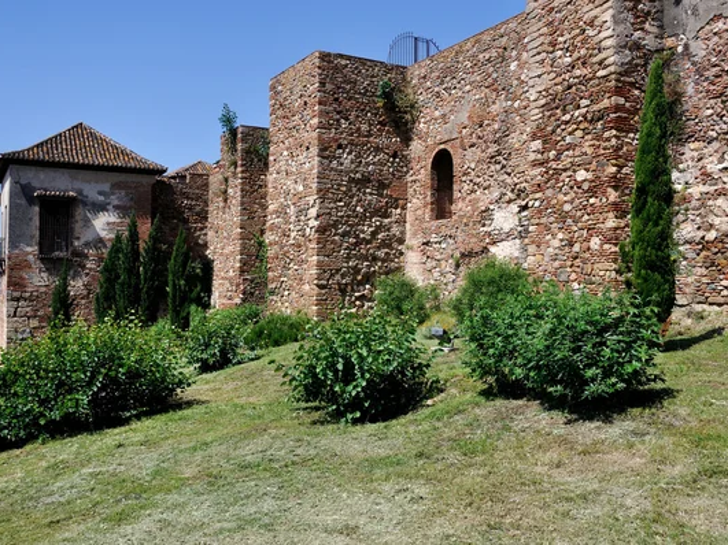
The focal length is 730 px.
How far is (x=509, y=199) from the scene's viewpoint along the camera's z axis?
46.0 feet

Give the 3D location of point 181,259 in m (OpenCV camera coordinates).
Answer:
(-5.94, -0.42, 23.79)

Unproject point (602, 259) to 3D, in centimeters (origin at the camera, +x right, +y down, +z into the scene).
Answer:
(274, -15, 850)

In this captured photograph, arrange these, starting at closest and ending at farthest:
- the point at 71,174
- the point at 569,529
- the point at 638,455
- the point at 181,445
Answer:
the point at 569,529, the point at 638,455, the point at 181,445, the point at 71,174

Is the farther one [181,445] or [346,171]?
[346,171]

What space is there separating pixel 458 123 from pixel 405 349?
28.0 ft

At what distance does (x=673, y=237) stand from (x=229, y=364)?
8.16 m

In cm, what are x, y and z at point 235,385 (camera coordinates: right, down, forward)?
(-203, 178, 1150)

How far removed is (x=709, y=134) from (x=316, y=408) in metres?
5.68

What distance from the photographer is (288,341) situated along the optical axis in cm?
1539

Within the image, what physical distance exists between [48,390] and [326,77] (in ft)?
31.4

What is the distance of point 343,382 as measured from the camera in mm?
7939

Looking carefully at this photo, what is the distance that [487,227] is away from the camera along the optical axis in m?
14.6

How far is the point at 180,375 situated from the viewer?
10940mm

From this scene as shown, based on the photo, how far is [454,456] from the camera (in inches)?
233

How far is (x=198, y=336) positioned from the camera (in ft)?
45.2

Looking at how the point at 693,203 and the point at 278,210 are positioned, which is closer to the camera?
the point at 693,203

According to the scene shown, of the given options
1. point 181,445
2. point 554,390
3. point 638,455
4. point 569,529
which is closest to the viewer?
point 569,529

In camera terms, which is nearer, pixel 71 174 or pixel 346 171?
pixel 346 171

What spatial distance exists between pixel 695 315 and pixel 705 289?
34 centimetres

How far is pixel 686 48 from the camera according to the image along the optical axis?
29.0ft

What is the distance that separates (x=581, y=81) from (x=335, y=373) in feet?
14.8

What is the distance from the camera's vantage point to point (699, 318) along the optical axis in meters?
9.00
